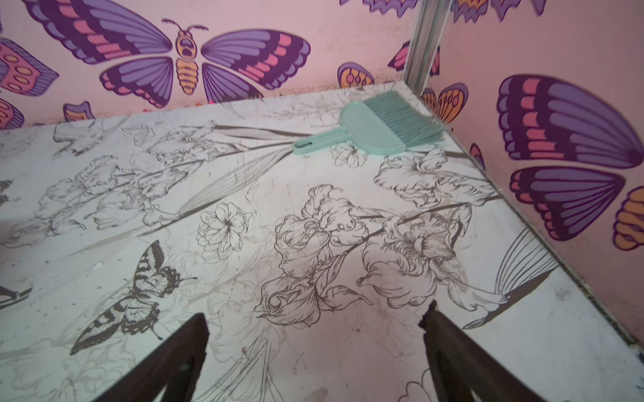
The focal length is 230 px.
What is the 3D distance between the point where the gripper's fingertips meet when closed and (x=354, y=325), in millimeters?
94

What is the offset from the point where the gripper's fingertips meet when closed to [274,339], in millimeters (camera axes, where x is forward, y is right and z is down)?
(75, -32, 50)

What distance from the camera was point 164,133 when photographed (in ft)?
1.110

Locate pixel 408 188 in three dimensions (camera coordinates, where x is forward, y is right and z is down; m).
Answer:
(0.259, 0.105, -0.009)

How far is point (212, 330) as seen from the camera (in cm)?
17.4

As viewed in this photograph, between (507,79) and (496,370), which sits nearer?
(496,370)

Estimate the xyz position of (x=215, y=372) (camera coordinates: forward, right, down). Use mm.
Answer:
(158, -71, 115)

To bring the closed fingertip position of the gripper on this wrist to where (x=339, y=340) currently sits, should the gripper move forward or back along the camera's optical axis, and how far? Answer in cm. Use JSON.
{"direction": "forward", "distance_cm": 7.3}

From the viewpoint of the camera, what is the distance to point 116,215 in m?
0.247

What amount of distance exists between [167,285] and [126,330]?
0.124ft

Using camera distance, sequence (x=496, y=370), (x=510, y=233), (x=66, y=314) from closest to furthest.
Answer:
(x=496, y=370) < (x=66, y=314) < (x=510, y=233)

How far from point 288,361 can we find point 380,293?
86mm

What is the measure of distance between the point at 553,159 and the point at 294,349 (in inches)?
12.21

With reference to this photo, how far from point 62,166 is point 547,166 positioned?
1.932 ft

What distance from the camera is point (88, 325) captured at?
0.180 m

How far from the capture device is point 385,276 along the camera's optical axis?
197 mm

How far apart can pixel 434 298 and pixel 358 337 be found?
70 millimetres

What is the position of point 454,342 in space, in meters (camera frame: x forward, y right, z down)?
(0.077, 0.047, 0.047)

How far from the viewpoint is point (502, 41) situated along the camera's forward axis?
281 millimetres

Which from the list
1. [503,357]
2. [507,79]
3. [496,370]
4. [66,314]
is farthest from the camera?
[507,79]

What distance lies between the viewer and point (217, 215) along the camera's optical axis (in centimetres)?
24.2

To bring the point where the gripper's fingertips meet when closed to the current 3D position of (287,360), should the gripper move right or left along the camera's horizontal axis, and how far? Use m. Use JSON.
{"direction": "left", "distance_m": 0.021}

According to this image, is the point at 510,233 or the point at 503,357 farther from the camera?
the point at 510,233

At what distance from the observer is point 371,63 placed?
16.20 inches

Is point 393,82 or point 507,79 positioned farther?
point 393,82

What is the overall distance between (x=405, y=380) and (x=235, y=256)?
0.528ft

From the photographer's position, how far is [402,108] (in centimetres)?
34.4
